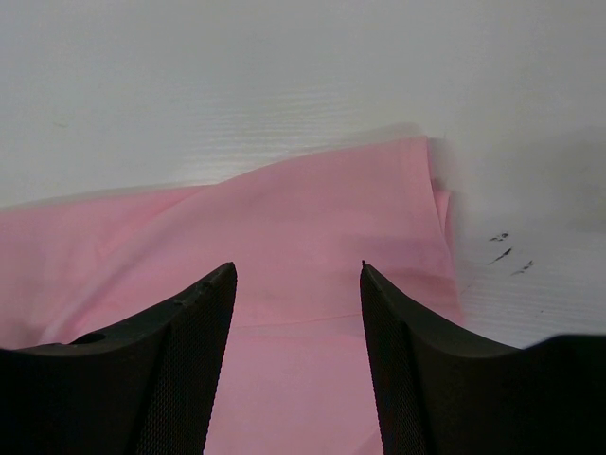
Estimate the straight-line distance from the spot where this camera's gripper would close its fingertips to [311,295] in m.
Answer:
0.108

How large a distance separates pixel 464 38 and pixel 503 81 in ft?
0.112

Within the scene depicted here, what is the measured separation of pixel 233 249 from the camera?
0.866 feet

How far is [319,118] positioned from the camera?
9.58 inches

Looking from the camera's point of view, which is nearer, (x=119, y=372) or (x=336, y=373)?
(x=119, y=372)

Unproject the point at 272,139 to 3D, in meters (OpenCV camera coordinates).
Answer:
(-0.027, -0.058, 0.253)

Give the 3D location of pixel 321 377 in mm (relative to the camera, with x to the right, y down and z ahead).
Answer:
(7, 105, 255)

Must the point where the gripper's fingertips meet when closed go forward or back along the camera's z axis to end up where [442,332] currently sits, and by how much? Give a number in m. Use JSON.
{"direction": "back", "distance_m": 0.067}

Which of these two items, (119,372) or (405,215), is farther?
(405,215)

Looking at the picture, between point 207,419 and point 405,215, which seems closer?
point 207,419

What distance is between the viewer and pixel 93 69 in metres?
0.286

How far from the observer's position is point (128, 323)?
0.088 m

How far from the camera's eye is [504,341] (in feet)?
0.734

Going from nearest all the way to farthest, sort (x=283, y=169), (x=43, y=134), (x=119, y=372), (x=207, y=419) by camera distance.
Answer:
(x=119, y=372) < (x=207, y=419) < (x=283, y=169) < (x=43, y=134)

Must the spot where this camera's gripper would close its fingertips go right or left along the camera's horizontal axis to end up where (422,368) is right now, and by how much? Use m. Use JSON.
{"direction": "right", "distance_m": 0.026}

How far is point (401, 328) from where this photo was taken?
0.084 metres

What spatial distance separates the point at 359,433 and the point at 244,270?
0.446 feet

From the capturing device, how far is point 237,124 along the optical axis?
0.259 meters

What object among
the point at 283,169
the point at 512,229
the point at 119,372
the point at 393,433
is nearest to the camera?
the point at 119,372

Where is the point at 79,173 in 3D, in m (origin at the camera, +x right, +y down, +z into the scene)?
(-0.187, -0.041, 0.296)

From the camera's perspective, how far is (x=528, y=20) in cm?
20.9

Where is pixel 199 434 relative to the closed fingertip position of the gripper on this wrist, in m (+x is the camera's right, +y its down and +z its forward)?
(-0.026, 0.040, -0.045)

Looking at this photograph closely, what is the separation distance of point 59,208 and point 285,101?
8.22 inches

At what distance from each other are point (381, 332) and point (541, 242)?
0.160 metres

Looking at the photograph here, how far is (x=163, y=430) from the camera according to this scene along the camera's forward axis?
0.079 metres

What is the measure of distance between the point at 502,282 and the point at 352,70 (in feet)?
0.524

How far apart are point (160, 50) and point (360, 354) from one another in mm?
259
